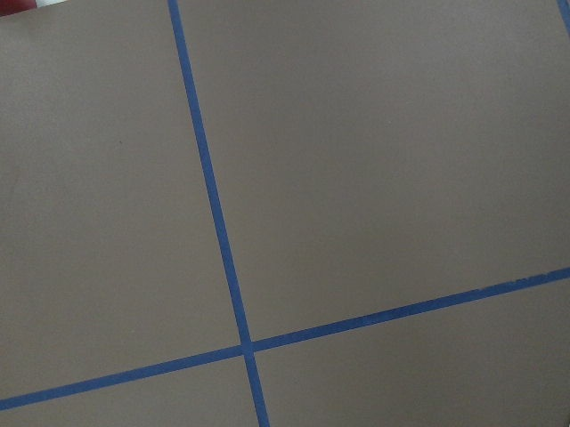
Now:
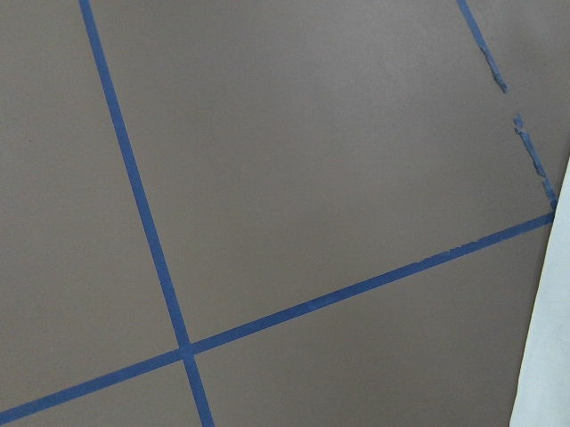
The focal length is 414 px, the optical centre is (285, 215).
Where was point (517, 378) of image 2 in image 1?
out of view
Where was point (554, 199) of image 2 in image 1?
out of view
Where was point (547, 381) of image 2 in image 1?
out of view
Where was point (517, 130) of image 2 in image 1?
out of view
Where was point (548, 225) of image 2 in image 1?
out of view
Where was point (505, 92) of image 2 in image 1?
out of view
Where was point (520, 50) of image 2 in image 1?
out of view
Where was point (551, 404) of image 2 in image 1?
out of view
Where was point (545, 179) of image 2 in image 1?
out of view
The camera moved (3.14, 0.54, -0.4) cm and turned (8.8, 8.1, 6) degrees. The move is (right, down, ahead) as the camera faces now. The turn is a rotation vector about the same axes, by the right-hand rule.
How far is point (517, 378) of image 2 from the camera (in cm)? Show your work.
Same point in image 1: out of view, so can't triangulate
Estimated depth: about 39.5 cm
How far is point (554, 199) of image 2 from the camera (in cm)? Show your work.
Same point in image 1: out of view, so can't triangulate
Estimated depth: about 43.7 cm
